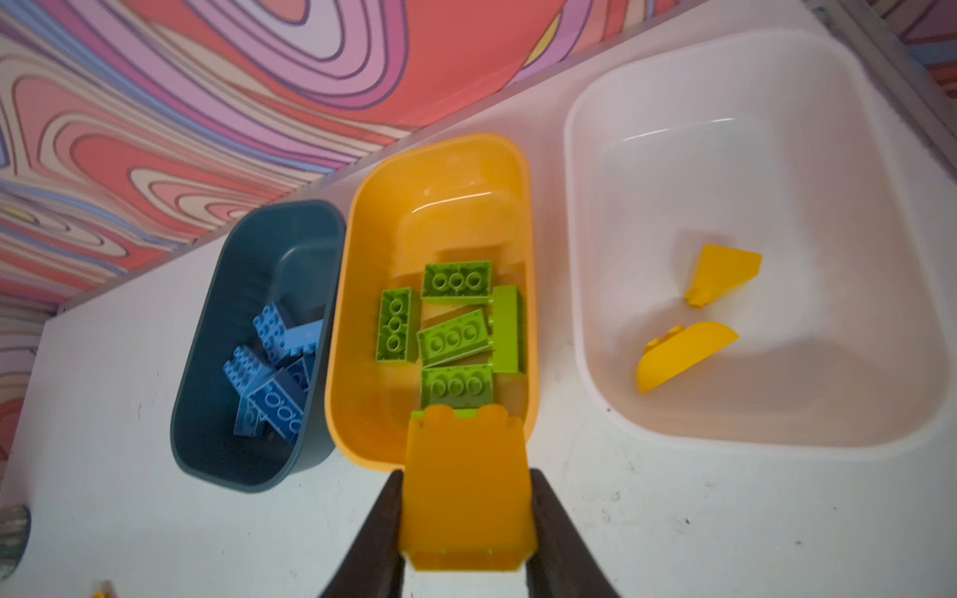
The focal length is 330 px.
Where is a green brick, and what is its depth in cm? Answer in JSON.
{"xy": [397, 350], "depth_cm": 30.0}
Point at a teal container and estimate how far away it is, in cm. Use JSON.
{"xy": [280, 258], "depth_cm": 40.5}
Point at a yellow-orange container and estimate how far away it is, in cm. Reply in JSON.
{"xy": [443, 202], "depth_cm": 34.4}
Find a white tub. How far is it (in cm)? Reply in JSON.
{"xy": [722, 140], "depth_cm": 26.6}
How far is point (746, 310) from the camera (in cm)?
23.3
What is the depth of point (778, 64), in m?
0.224
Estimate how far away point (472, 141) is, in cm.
27.9
